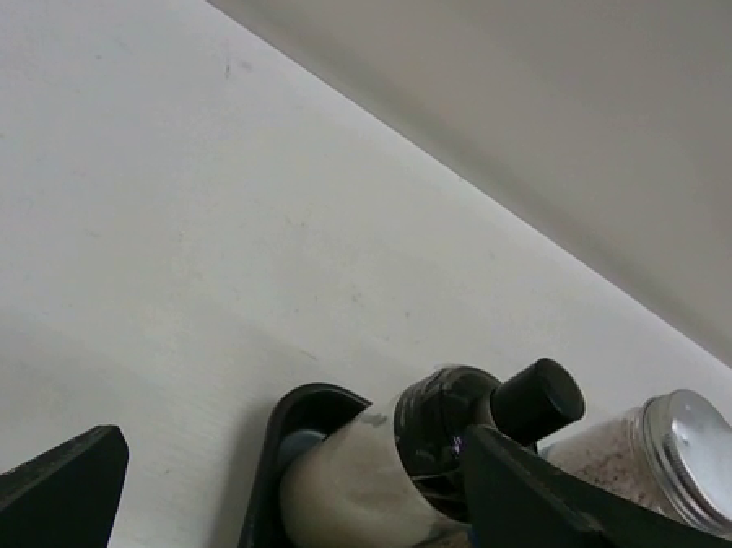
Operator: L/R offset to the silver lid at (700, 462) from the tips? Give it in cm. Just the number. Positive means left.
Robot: -15.3
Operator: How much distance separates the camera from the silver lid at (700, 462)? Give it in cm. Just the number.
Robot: 23.9
